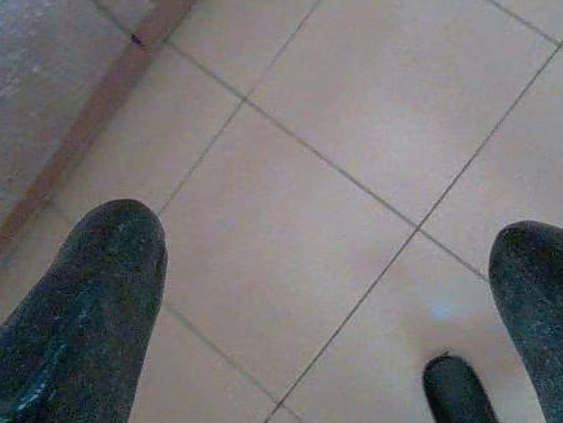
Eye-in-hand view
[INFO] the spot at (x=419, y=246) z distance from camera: 671 mm
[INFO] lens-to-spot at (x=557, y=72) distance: 660 mm
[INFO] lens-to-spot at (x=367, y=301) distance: 675 mm
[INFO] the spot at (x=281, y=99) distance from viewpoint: 732 mm
